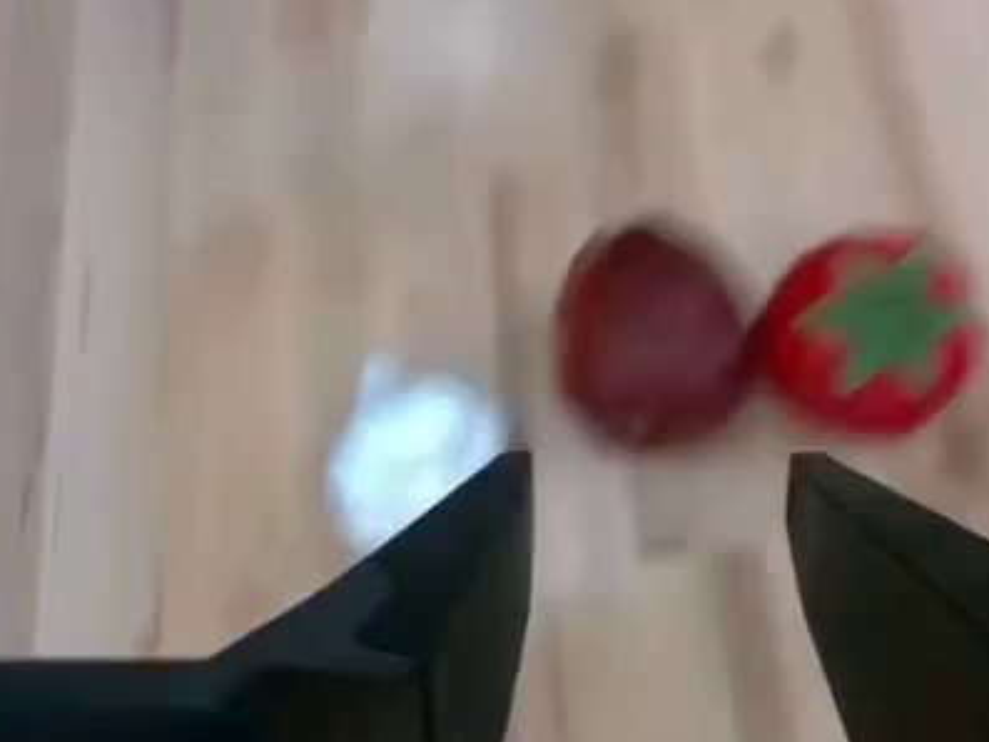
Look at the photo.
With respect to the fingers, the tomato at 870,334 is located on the right.
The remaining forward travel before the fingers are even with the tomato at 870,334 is 12.9 centimetres.
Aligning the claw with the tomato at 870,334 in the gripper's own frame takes 6.7 centimetres right and 2.2 centimetres down.
